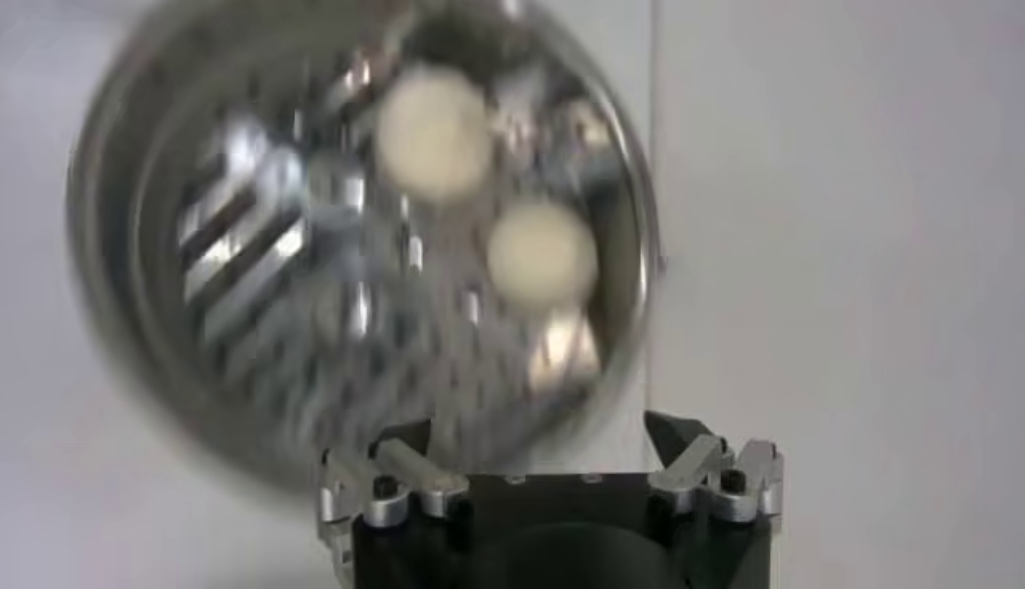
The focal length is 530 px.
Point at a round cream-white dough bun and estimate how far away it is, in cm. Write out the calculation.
Pixel: (436, 141)
Edge pixels: (375, 135), (490, 135)
Apparent size = 490 - 375 = 115 px
Actual size ≈ 6.8 cm
Depth = focal length × actual size / apparent size = 530 × 6.8 / 115 = 31.3 cm
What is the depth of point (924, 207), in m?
0.747
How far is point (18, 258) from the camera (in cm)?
37.8
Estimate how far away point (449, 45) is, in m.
0.350
